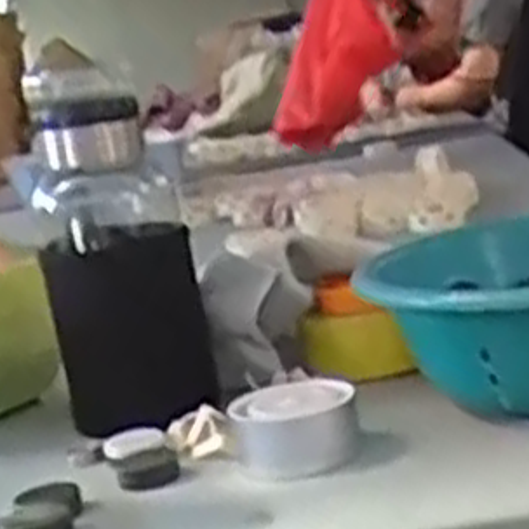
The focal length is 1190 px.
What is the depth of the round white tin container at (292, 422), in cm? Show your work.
Endpoints: (227, 427), (358, 427)
Actual size ~ 7.0 cm
Apparent size = 358 - 227 = 131 px
Depth = focal length * actual size / apparent size = 1190 * 7.0 / 131 = 63.6 cm
